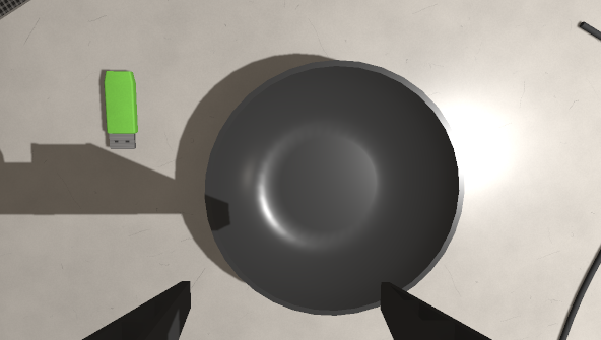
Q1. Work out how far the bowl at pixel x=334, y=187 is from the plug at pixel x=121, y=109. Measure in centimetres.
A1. 13

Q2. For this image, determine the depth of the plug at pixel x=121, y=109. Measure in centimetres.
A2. 24

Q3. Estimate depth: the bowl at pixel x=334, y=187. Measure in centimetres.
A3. 26

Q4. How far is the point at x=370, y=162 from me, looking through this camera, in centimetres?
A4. 26

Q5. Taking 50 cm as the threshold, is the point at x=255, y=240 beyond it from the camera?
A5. no

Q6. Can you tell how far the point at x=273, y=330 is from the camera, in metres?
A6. 0.28

